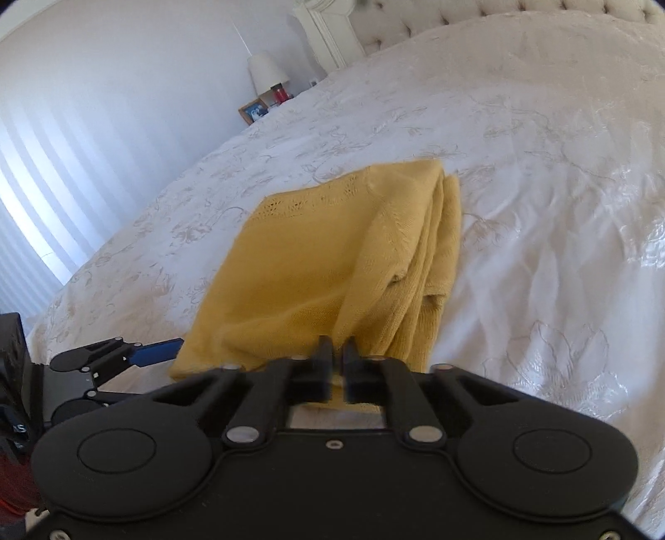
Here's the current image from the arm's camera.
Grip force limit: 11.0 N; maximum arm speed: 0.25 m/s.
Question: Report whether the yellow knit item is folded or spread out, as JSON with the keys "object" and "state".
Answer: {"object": "yellow knit item", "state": "folded"}

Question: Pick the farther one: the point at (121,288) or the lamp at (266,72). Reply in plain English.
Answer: The lamp at (266,72) is further away.

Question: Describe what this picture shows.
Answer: A black gripper is in front of a folded yellow knit garment lying on a bed with a shiny, pale floral cover, with a second gripper partly visible at the left.

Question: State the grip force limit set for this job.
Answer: The grip force limit is 11.0 N.

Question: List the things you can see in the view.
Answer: There is a bed with a pale patterned cover and tufted headboard, a yellow knit garment, a lamp, a picture frame, window blinds and black gripper parts.

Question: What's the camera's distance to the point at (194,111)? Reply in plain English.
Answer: Estimated at 1418 millimeters.

